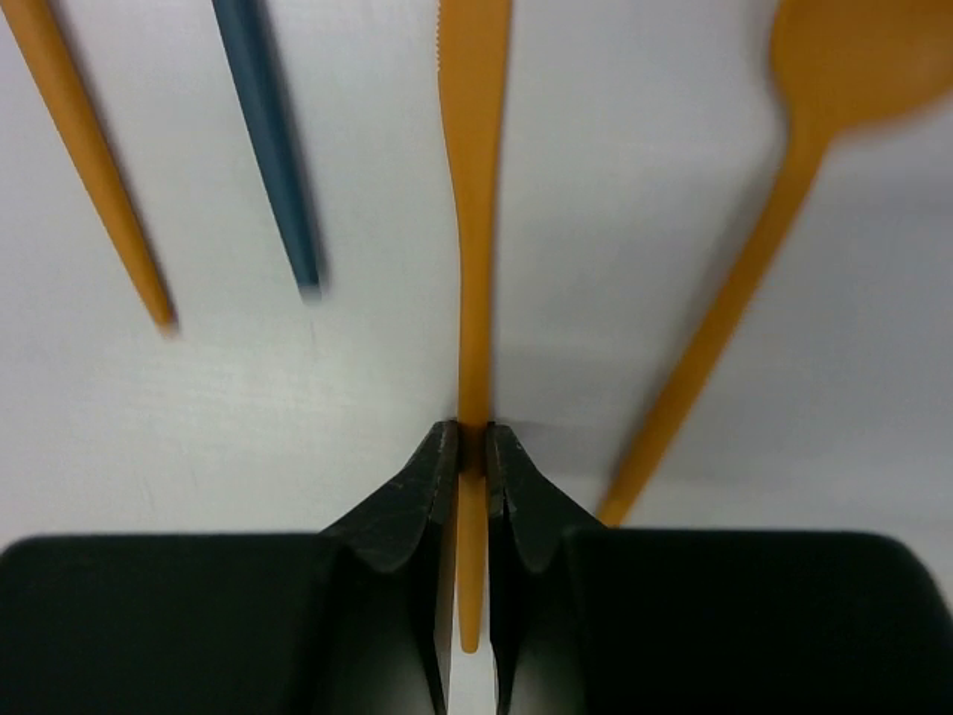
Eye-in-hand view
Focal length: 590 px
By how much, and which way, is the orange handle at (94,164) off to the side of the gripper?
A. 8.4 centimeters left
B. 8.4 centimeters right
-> A. 8.4 centimeters left
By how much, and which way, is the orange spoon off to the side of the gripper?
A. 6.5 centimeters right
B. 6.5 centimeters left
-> A. 6.5 centimeters right
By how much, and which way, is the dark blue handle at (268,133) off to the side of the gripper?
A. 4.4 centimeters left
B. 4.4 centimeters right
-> A. 4.4 centimeters left
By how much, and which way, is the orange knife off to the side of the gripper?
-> 0.1 centimeters right
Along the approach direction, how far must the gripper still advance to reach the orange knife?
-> 2.3 centimeters
